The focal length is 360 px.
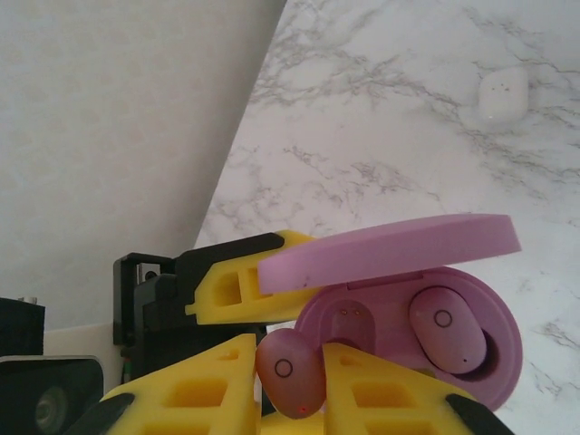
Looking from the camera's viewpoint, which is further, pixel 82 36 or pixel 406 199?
pixel 82 36

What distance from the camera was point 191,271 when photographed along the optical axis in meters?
0.121

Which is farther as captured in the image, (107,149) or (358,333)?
(107,149)

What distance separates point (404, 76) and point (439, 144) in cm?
11.7

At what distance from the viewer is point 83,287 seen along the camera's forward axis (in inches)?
24.10

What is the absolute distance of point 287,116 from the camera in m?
0.596

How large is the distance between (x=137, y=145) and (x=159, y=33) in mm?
193

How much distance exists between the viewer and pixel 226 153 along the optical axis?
0.749 meters

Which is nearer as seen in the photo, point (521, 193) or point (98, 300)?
point (521, 193)

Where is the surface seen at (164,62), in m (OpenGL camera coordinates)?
(-0.221, 0.269, -0.613)

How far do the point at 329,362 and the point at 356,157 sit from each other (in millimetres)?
433

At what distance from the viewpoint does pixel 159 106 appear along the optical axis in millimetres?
626

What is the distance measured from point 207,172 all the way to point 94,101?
24.0cm

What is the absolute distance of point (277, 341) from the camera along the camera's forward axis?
0.082 meters

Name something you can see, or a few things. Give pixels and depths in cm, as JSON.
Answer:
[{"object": "purple charging case", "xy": [506, 361], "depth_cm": 8.5}, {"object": "lid", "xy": [390, 249], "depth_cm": 6.6}, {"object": "seated earbud", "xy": [449, 328], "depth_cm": 8.6}, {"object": "small white case", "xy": [503, 95], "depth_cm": 35.9}, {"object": "purple earbud", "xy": [290, 370], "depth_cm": 8.0}]

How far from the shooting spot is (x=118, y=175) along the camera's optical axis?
1.982 feet

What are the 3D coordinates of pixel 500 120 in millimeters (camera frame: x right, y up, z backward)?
(217, 100, -364)

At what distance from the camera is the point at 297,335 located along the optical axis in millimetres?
84
